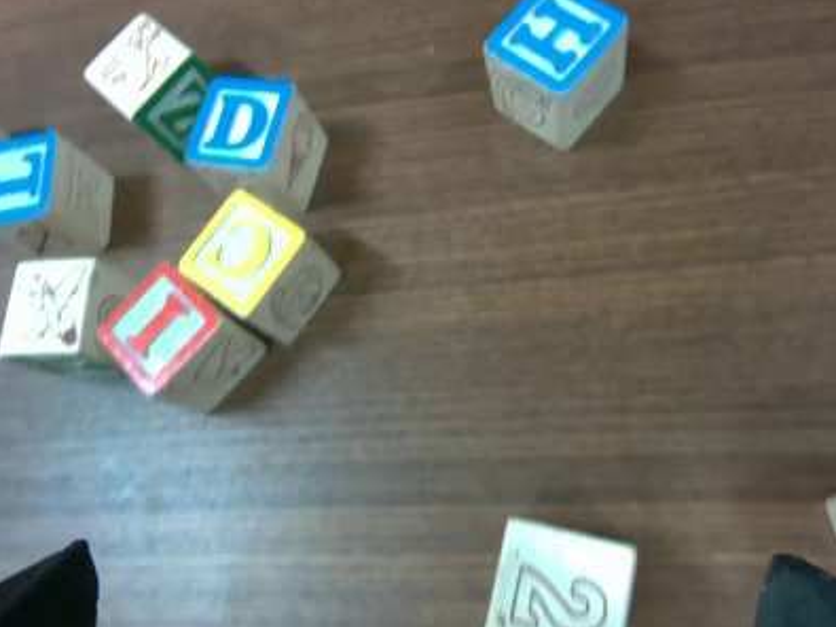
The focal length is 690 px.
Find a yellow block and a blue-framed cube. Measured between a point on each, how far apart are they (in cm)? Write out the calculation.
Yellow block: at (238, 255), depth ≈ 19.6 cm
Blue-framed cube: at (257, 136), depth ≈ 20.6 cm
Gap in the image plane ≈ 3.7 cm
Depth gap = 20.6 - 19.6 = 1.0 cm
Total distance = √(gap in the image plane² + depth gap²) = √(3.7² + 1.0²) = 3.8 cm
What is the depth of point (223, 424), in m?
0.215
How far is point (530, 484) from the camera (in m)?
0.189
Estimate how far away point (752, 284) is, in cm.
19.2
